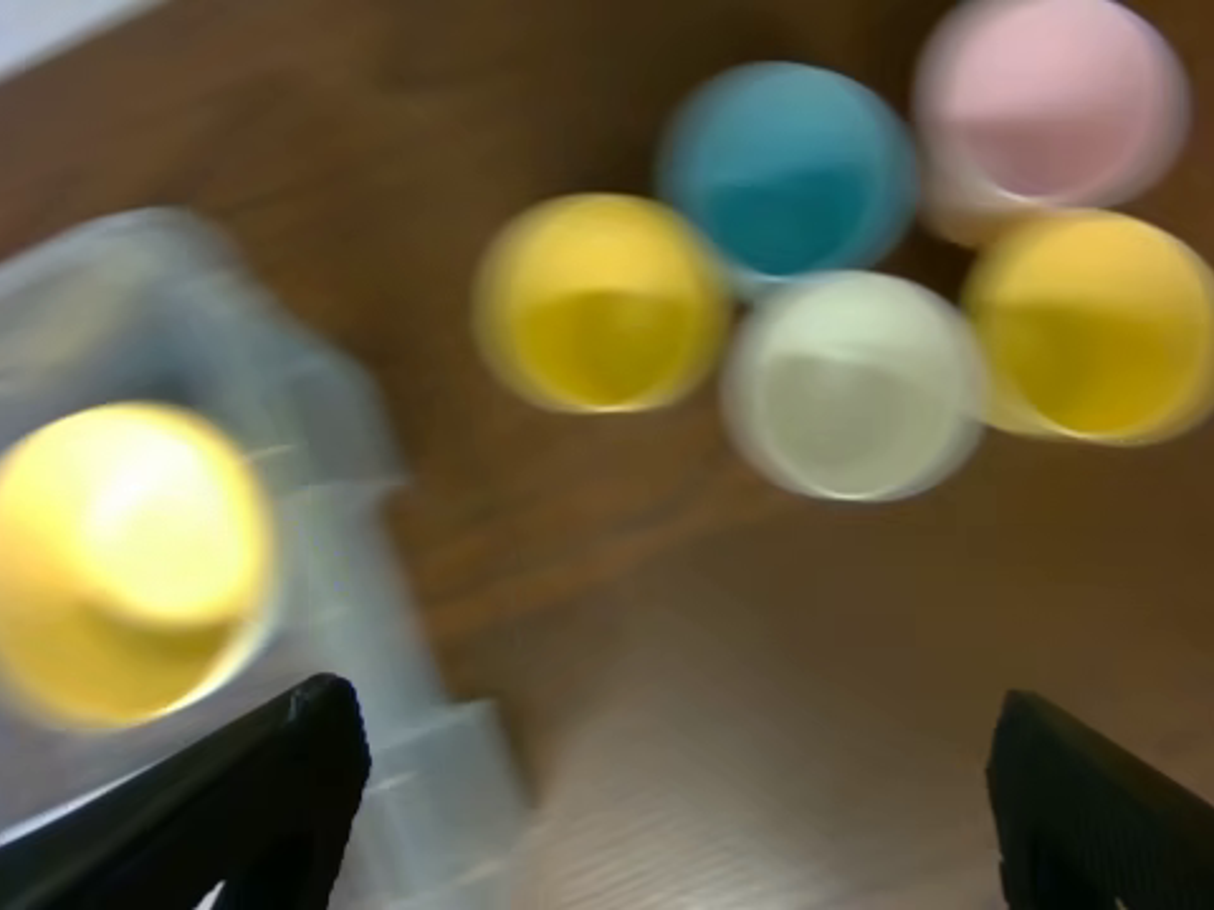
Suppose a coordinate system puts the pink cup near (1053,97) at a lower x than the yellow cup near (603,307). Toward which image side, left or right, does x increase? Answer: left
If the yellow cup near (603,307) were shoved sideways into the pink cup near (1053,97), which side of the yellow cup near (603,307) would take the hit, left or right, as the camera sees it? Answer: right
